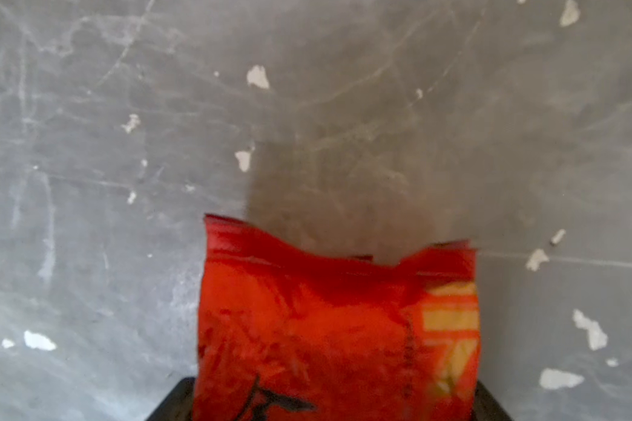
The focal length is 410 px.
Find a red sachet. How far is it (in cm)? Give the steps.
Position in the image: (339, 345)
Edge pixels: (199, 371), (474, 392)
Span in pixels = √((474 - 199)² + (392 - 371)²) = 276 px
Physical span ≈ 5.2 cm
Distance from the camera = focal length × physical span / span in pixels = 410 × 5.2 / 276 = 7.7 cm
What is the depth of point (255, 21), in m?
0.09
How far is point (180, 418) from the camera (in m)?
0.08
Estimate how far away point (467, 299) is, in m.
0.08
